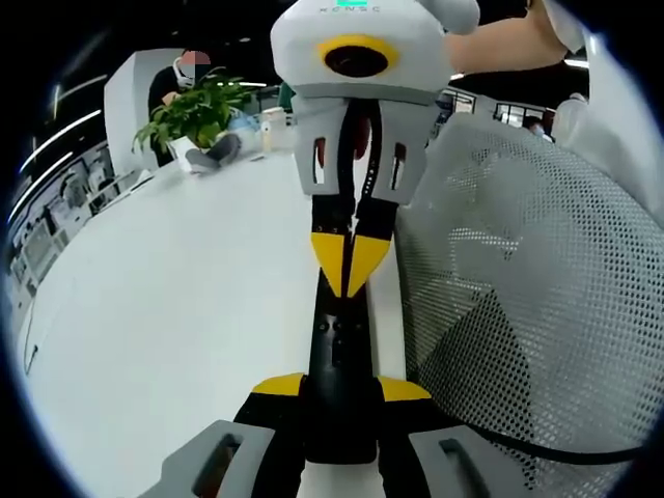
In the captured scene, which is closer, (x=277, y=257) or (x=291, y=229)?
(x=277, y=257)

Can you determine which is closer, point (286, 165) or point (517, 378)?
point (517, 378)

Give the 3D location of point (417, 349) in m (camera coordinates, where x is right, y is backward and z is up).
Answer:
(0.059, -0.161, -0.064)

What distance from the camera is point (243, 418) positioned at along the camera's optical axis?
6.6 centimetres

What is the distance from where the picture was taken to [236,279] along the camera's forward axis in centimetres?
19.3

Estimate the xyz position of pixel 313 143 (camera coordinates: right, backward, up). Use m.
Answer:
(-0.016, -0.105, 0.068)

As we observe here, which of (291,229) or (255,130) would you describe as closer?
(291,229)

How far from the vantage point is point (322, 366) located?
12.0 cm

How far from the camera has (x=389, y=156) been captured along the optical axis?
0.104 metres

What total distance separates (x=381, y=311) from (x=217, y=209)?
304 millimetres

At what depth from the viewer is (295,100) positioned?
8.9 cm

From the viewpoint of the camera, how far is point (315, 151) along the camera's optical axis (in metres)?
0.111

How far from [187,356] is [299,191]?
29.0 cm

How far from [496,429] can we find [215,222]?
0.378 metres

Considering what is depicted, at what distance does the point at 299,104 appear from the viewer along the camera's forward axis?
0.090 meters

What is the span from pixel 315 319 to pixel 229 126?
675 millimetres

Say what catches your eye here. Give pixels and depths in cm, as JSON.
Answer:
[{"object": "potted plant", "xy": [192, 114], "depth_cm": 37.4}, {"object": "black remote control", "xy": [340, 359], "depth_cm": 12.3}, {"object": "wide white tabletop", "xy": [176, 311], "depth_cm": 16.1}]

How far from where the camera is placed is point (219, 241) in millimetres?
240
